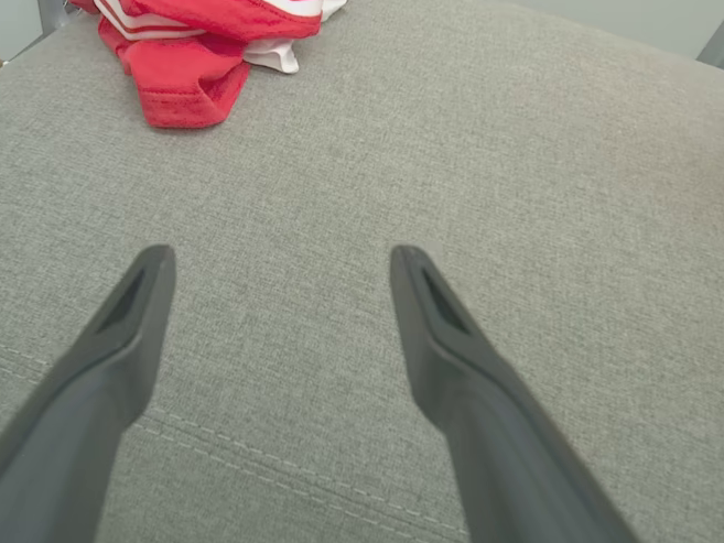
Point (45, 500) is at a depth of 5.8 cm.
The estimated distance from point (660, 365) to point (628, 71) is 27.2 cm.
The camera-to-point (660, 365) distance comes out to 25.3 cm.
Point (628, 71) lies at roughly 43.1 cm from the camera.
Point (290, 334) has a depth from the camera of 22.1 cm.
